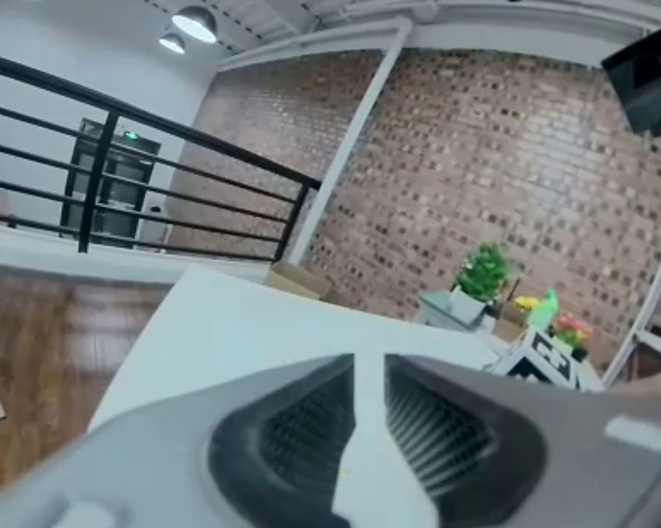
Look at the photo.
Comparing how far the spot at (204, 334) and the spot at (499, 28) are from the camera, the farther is the spot at (499, 28).
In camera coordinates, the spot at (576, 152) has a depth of 900 mm.
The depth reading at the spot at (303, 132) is 2278 mm.
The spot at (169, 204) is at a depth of 4844 mm.
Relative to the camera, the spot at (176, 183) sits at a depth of 4770 mm.
